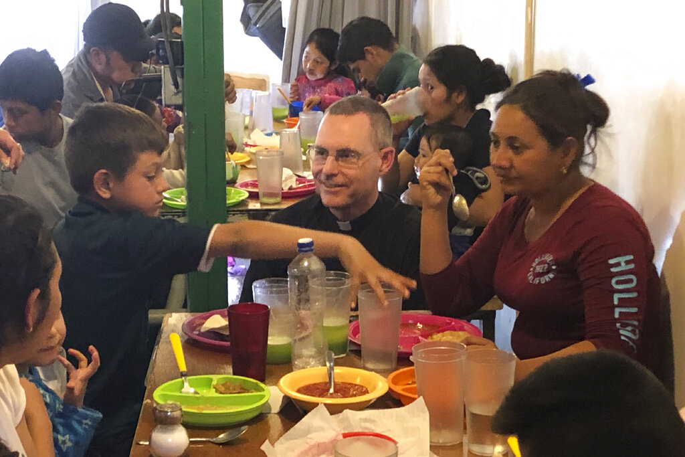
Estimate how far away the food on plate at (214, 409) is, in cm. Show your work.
Edges: (182, 408), (240, 408)
Actual size: about 8.6 cm
Size in pixels = 240 - 182 = 58 px
Focal length: about 1430 px
Depth = focal length * actual size / size in pixels = 1430 * 8.6 / 58 = 212.0 cm
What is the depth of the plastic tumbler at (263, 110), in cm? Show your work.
Edges: (261, 91), (263, 132)
Actual size: about 16.4 cm
Size in pixels = sqrt((263 - 261)^2 + (132 - 91)^2) = 41 px
Depth = focal length * actual size / size in pixels = 1430 * 16.4 / 41 = 572.0 cm
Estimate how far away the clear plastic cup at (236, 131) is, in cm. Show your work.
Edges: (236, 110), (236, 151)
Actual size: about 13.6 cm
Size in pixels = 151 - 110 = 41 px
Depth = focal length * actual size / size in pixels = 1430 * 13.6 / 41 = 474.3 cm
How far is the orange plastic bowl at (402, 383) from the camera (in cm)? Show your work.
Edges: (399, 368), (406, 405)
Actual size: about 5.8 cm
Size in pixels = sqrt((406 - 399)^2 + (405 - 368)^2) = 38 px
Depth = focal length * actual size / size in pixels = 1430 * 5.8 / 38 = 218.3 cm
